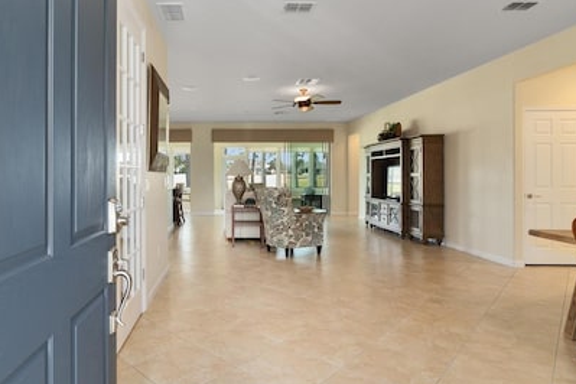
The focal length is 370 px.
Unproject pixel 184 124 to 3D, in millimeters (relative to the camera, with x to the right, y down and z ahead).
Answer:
(-2974, -1897, 10017)

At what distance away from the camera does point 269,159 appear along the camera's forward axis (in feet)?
36.2

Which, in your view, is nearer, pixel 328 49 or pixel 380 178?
pixel 328 49

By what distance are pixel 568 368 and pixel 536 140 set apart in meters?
3.57

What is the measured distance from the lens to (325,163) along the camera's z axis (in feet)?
36.3

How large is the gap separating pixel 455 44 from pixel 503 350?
3459 mm

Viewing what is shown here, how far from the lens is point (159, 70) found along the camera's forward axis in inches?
146

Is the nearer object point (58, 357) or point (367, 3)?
point (58, 357)

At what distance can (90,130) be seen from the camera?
1005 mm

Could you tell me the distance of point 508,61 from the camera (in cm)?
534

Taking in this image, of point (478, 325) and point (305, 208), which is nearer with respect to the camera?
point (478, 325)

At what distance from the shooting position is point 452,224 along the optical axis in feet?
21.8

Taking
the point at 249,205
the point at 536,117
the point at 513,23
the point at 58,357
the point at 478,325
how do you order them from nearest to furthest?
1. the point at 58,357
2. the point at 478,325
3. the point at 513,23
4. the point at 536,117
5. the point at 249,205

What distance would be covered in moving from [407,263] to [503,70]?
2.86 m

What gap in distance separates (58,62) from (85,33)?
0.68ft

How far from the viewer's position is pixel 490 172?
582cm

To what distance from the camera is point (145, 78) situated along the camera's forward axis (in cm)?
293

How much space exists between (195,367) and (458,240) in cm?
529

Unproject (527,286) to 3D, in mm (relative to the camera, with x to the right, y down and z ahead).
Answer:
(2492, 998, 4559)

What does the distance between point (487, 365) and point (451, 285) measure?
1.88 m

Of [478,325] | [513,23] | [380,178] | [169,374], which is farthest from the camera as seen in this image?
[380,178]

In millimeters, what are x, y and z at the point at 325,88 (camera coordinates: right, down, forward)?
(589, -1833, 6695)

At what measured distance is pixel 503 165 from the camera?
559 cm
